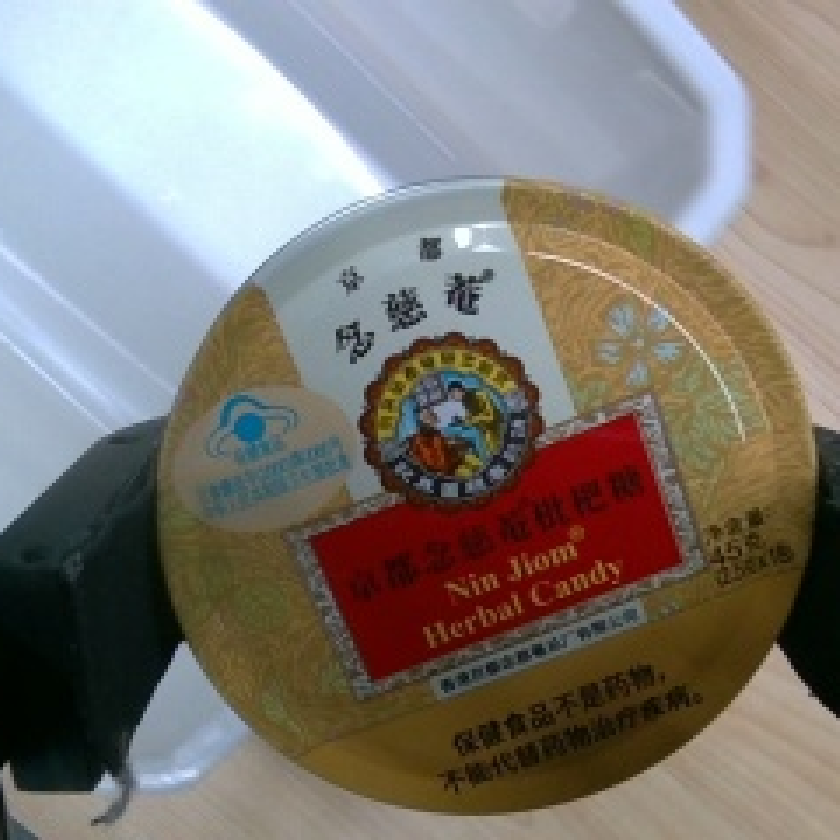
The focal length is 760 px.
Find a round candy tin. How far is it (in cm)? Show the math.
Position in the image: (488, 456)
Edges: (162, 495), (813, 495)
Apparent size = 813 − 162 = 651 px
Physical size ≈ 6.8 cm
Distance from the camera = focal length × physical size ÷ apparent size = 760 × 6.8 ÷ 651 = 7.9 cm
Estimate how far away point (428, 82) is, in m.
0.251
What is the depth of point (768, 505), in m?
0.080
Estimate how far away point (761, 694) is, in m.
0.278
